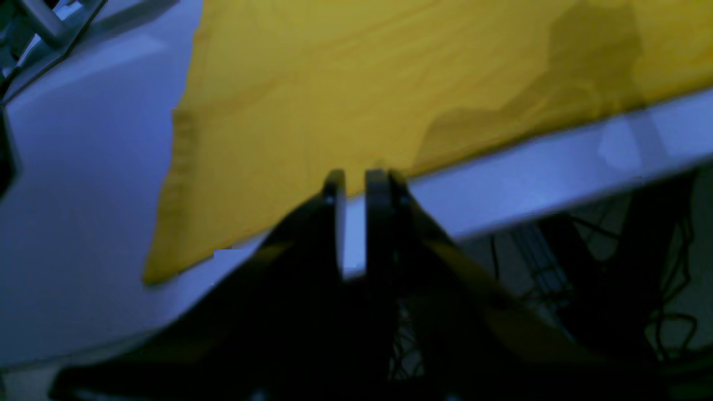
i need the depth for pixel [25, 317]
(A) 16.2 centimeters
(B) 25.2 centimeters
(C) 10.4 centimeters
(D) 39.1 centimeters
(B) 25.2 centimeters
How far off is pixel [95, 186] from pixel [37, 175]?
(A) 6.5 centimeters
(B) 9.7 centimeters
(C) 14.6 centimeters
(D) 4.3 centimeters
(C) 14.6 centimeters
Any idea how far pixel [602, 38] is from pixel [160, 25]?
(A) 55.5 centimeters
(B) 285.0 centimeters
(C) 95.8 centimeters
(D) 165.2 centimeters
(A) 55.5 centimeters
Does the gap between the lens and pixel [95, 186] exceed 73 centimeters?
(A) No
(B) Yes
(A) No
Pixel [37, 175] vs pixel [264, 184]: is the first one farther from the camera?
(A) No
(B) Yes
(B) Yes
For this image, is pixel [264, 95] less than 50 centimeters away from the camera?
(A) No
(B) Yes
(B) Yes
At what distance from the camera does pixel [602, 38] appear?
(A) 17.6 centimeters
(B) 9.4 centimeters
(A) 17.6 centimeters
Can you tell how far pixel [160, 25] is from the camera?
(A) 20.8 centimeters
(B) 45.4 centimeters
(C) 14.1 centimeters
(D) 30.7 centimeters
(B) 45.4 centimeters
